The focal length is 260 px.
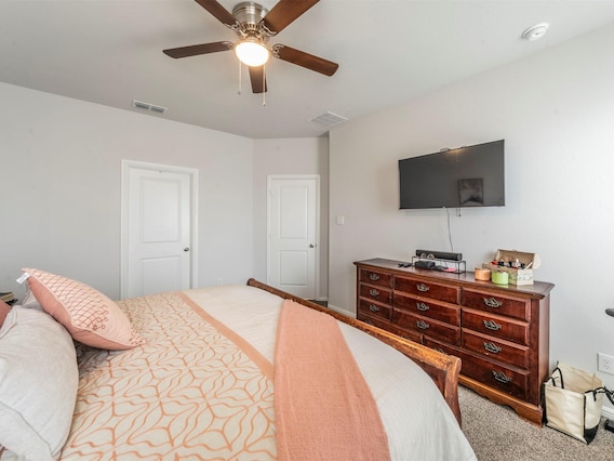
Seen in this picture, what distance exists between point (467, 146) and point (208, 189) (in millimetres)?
3283

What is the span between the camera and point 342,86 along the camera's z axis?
2.53 metres

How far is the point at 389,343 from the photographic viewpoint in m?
1.31

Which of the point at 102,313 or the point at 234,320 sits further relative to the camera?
the point at 234,320

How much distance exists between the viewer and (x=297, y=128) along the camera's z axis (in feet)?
12.1

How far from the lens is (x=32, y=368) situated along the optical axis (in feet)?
2.51

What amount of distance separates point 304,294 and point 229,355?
10.2ft

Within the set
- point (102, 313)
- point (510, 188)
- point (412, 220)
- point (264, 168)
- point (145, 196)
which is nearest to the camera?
point (102, 313)

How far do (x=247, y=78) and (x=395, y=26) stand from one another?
4.50ft

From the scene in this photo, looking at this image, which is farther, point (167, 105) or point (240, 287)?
point (167, 105)

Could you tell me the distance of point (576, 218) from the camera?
5.84 ft

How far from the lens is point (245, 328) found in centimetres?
139

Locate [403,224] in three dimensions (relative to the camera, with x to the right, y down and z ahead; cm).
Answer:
(106, -6, 284)

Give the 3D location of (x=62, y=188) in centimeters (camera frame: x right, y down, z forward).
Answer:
(-259, -44, 293)

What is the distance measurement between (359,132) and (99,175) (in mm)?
3083

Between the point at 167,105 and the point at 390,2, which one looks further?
the point at 167,105

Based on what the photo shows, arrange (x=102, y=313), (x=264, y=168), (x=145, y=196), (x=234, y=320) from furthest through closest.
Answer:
(x=264, y=168) > (x=145, y=196) > (x=234, y=320) > (x=102, y=313)

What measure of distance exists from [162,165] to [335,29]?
108 inches

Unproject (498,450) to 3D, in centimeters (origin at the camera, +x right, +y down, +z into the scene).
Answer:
(108, 123, 143)

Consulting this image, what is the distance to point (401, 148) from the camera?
9.29ft

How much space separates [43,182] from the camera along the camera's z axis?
2.84m

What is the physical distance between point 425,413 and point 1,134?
13.3 ft

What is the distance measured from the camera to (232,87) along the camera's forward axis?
264 centimetres
